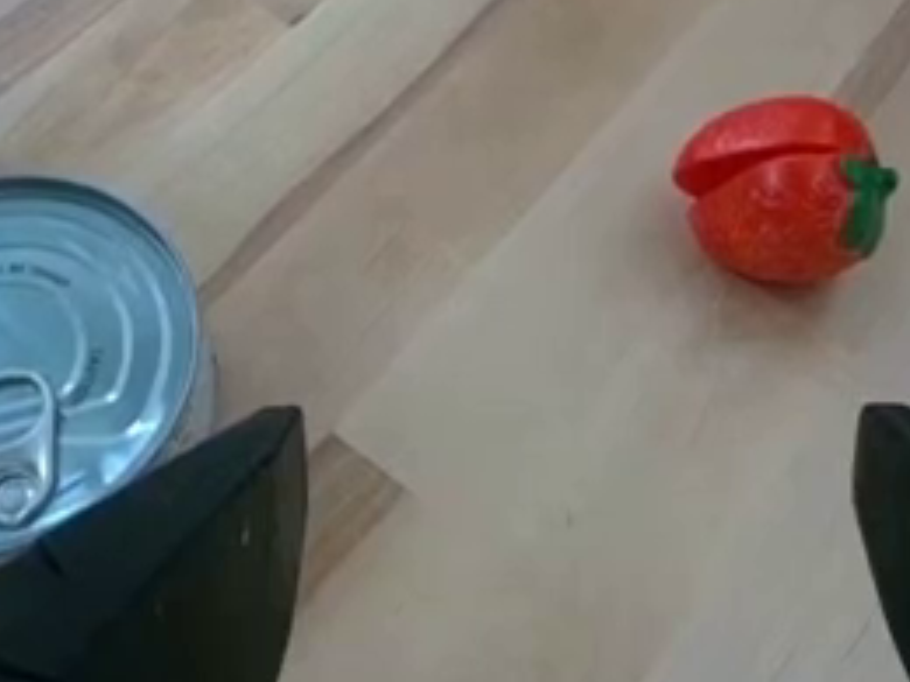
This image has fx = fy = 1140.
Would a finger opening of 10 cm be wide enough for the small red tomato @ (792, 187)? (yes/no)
Yes.
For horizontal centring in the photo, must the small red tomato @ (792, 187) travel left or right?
Left.
